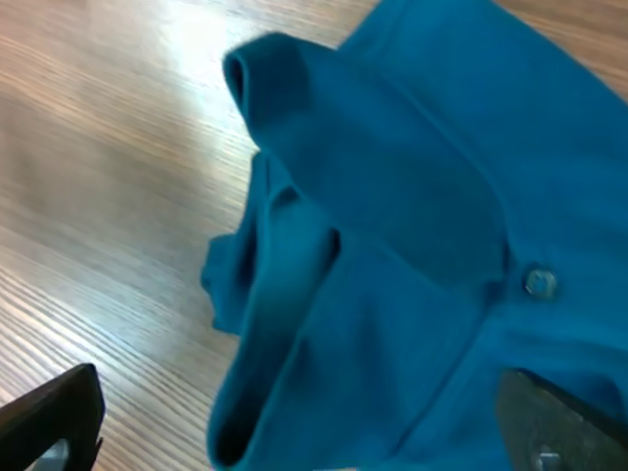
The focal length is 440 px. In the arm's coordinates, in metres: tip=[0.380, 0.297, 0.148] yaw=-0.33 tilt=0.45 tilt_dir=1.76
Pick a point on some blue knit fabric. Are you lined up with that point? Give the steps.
Blue knit fabric: pixel (371, 297)
Spot straight below the gripper: (360, 301)
Error right in the picture ≈ 0.005 m
Error up in the picture ≈ 0.002 m
Picture right, in the arm's axes = (cos(yaw), sin(yaw)) = (cos(-0.33), sin(-0.33)) = (0.946, -0.324)
Picture up, in the arm's axes = (-sin(yaw), cos(yaw)) = (0.324, 0.946)
Move = error right × picture right + error up × picture up = 0.005 × (0.946, -0.324) + 0.002 × (0.324, 0.946) = (0.005, 0.000) m
Goal = tip + move = (0.380, 0.297) + (0.005, 0.000) = (0.385, 0.297) m
Length of the move = √(0.005² + 0.000²) = 0.005 m
Lined up (within 0.02 m)? 0.005 < 0.02, so yes
